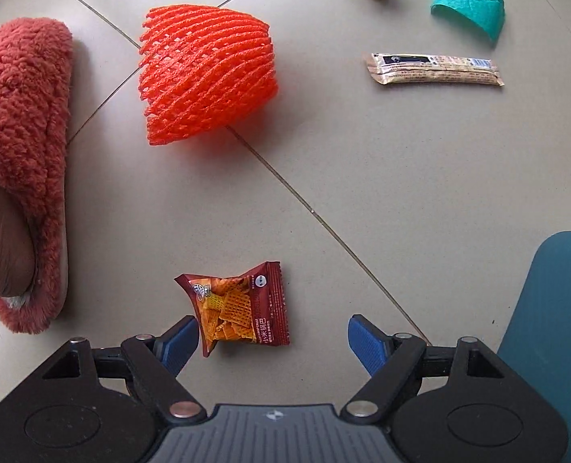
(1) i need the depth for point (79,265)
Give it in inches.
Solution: The camera is 8.0 inches from point (79,265).
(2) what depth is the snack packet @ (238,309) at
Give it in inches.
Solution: It's roughly 7.7 inches from the lens.
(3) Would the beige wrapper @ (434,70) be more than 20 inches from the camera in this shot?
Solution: No
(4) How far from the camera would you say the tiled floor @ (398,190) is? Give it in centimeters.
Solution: Roughly 22.3 centimeters.
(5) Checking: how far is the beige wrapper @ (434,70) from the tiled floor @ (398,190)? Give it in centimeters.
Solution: approx 11.9 centimeters
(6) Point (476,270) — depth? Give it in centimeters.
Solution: That's 23.3 centimeters.
